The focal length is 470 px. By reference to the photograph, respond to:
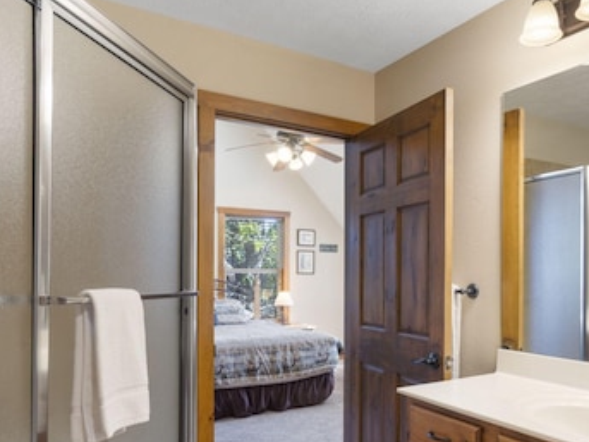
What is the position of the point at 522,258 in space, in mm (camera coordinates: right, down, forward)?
(952, 161, 1877)

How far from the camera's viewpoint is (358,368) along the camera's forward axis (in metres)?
2.53

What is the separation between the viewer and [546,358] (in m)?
1.73

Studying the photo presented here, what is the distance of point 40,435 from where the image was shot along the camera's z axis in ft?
3.65

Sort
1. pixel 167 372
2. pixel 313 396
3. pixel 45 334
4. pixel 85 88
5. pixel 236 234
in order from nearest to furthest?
pixel 45 334 → pixel 85 88 → pixel 167 372 → pixel 313 396 → pixel 236 234

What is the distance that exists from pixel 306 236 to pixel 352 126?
4.54 metres

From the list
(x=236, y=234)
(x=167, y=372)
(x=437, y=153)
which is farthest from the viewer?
(x=236, y=234)

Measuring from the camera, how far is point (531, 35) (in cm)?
173

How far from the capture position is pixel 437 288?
1941mm

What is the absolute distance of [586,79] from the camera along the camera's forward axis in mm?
1743

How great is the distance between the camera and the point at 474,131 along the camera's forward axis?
7.09ft

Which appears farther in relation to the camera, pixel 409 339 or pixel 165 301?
pixel 409 339

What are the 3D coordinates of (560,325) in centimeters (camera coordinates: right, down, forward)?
(104, 41, 172)

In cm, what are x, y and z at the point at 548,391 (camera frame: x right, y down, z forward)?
(94, 63, 160)

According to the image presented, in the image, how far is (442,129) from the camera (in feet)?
6.57

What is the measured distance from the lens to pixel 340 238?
7.44 meters

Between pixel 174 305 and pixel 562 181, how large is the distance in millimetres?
1568

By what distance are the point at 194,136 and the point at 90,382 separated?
41.4 inches

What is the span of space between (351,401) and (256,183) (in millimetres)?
4669

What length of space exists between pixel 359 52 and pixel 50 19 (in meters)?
1.70

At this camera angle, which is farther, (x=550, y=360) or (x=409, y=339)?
(x=409, y=339)

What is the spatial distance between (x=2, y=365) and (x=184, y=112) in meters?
1.13
